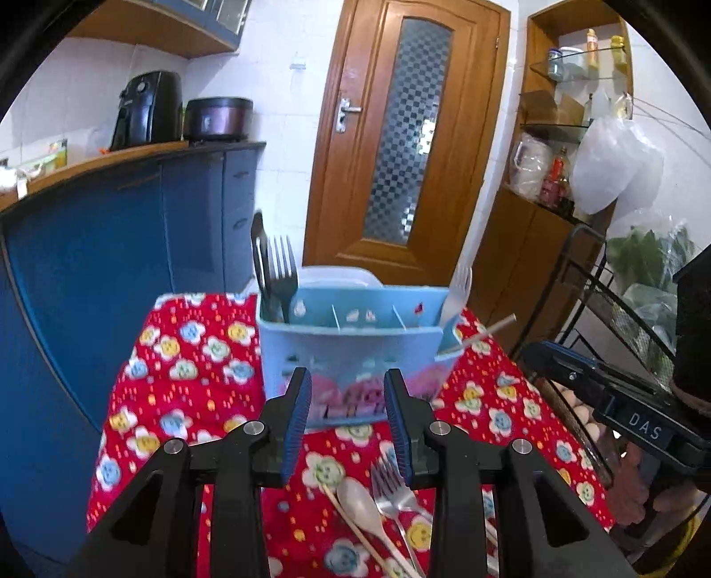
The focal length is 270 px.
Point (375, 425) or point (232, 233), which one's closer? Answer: point (375, 425)
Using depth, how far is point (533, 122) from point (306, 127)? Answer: 108.7 centimetres
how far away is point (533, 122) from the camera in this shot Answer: 82.7 centimetres
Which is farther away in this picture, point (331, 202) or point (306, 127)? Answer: point (331, 202)
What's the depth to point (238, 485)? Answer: 5.4 centimetres
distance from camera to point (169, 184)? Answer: 56.6 centimetres
